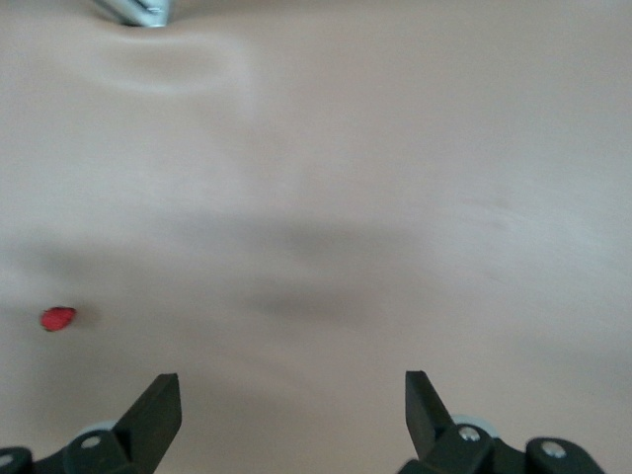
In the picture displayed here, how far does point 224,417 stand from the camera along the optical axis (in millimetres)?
449

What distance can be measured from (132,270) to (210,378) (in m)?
0.165

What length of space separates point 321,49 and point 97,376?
0.486 metres

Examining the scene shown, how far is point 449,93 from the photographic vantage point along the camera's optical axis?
1.239 ft

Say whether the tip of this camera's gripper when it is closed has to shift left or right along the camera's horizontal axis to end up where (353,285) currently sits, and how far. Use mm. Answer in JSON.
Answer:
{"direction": "right", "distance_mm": 48}

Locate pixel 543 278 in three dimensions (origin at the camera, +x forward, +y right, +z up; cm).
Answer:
(36.2, 21.5, -3.9)

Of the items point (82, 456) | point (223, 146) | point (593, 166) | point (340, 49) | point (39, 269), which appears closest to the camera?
point (82, 456)

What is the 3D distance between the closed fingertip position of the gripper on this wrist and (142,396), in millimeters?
60

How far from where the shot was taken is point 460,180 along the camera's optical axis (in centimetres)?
37.8

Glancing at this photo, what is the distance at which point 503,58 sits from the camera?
0.365m

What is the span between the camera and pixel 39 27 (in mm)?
497

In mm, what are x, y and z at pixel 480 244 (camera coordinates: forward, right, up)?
(375, 159, -6)

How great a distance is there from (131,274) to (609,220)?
0.518 m

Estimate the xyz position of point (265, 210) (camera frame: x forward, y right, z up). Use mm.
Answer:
(429, -60, 31)

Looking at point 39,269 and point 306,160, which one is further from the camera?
point 39,269

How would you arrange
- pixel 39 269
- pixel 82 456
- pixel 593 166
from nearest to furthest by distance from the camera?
1. pixel 82 456
2. pixel 593 166
3. pixel 39 269

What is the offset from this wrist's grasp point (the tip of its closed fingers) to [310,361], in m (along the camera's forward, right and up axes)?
(0.257, 0.002, -0.076)

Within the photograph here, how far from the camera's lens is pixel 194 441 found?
18.08 inches

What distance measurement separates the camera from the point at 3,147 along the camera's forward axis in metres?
0.518

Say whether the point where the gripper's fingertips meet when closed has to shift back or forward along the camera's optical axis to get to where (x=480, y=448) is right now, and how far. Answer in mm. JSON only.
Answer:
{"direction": "back", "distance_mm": 67}

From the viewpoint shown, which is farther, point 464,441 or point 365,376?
point 365,376

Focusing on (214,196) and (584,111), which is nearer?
(584,111)

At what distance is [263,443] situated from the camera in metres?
0.438

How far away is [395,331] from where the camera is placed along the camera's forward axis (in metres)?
0.398

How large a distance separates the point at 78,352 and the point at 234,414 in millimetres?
230

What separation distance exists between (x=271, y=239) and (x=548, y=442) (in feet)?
1.161

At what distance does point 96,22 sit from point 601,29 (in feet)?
1.836
